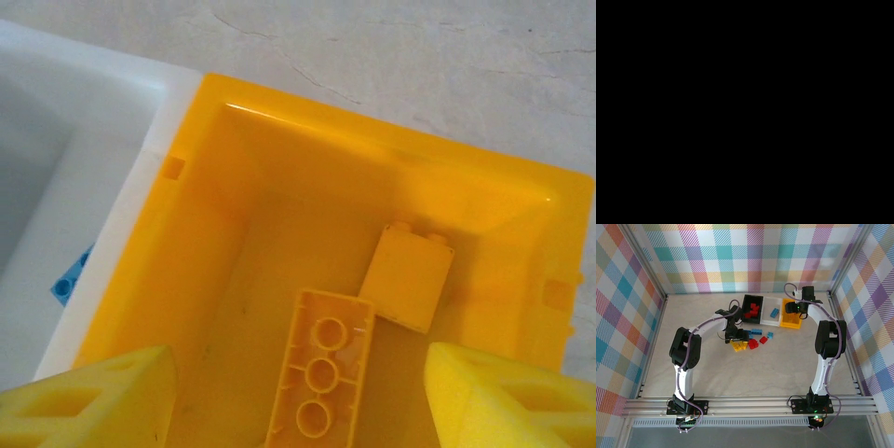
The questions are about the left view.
Q1. How far the fingers are from the small yellow brick at (409, 274)? Use inches. Digits only.
A1. 3.1

Q2. Vertically, in the tool's frame, how far is it from the tool tip's line to the yellow container at (197, 234)? Use inches. Digits only. Use signs: + is up.
A2. 0.5

Q3. With depth held fixed, what translation aligns the gripper with the long yellow brick at (321, 374)? Use inches. Digits only. Use signs: + is right and up.
A3. [0.4, -1.6]

